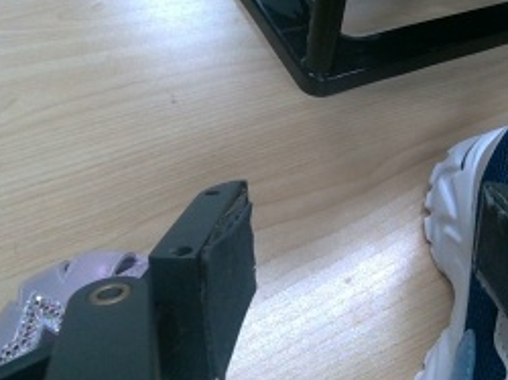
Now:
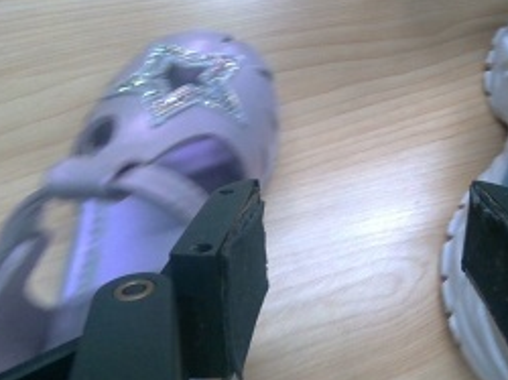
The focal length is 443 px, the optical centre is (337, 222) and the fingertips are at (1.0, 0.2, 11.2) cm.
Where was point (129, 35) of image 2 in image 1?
[21, 232]
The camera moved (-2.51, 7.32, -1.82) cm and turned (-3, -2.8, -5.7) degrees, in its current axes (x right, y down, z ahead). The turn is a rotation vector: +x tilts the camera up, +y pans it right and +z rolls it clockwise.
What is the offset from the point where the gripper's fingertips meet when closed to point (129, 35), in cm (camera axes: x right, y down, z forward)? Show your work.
In image 1: (21, 232)
Lens distortion: small
Corrected for the turn = (21, 232) rotated by (3, 2.8, 5.7) degrees = (54, 179)
Disparity in y = 179 - 35 = 144 px
Pixels from centre = 179 - 222 = -43 px
Depth = (focal length * move down - pixels from centre * move ahead) / disparity = (443 * 7.32 - (-43) * (-1.82)) / 144 = (3242.76 - 78.26) / 144 = 3164.5 / 144 = 22.0 cm
Right of the camera = (x - centre x) * depth / focal length = (129 - 337) * 22.0 / 443 = -10.3 cm
Down from the camera = (y - centre y) * depth / focal length = (35 - 222) * 22.0 / 443 = -9.3 cm
From the fingertips = (right, down, depth) - fingertips = (-10.3, -9.3, 22.0) - (1.0, 0.2, 11.2) = (-11.3, -9.5, 10.8) cm
Between the fingers? no
